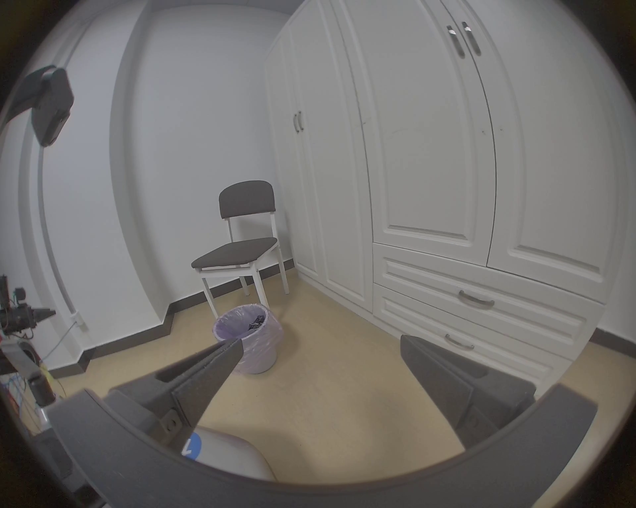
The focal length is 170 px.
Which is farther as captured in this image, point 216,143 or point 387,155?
point 216,143

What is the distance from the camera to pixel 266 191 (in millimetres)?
953

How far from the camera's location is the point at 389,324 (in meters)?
0.711

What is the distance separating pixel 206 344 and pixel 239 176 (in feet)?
3.823

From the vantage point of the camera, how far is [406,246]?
0.531 metres

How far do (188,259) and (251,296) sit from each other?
54.8 cm

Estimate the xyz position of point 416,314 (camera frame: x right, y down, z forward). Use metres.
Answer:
(0.371, 0.224, 0.569)

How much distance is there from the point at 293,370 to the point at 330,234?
0.656 m

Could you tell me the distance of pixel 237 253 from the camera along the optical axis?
78.8 centimetres

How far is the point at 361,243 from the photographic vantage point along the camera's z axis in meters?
0.703

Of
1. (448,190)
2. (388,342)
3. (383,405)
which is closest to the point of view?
(448,190)

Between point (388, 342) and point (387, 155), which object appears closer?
point (387, 155)

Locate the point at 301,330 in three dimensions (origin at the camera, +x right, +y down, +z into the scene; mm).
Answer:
(-82, 397, 853)

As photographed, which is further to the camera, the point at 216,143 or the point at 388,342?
the point at 216,143

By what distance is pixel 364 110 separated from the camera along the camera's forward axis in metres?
0.465

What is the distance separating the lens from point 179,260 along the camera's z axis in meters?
1.040

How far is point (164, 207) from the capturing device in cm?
91.2

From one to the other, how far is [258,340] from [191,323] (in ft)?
2.559

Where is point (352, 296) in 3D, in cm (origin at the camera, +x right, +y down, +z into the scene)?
(18.2, 22.0, 87.5)

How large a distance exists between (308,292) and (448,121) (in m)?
1.148

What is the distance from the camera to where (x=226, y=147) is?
1054 millimetres

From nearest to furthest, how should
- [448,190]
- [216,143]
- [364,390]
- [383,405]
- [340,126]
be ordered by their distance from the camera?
[448,190]
[383,405]
[364,390]
[340,126]
[216,143]

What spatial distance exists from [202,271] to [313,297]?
2.283ft
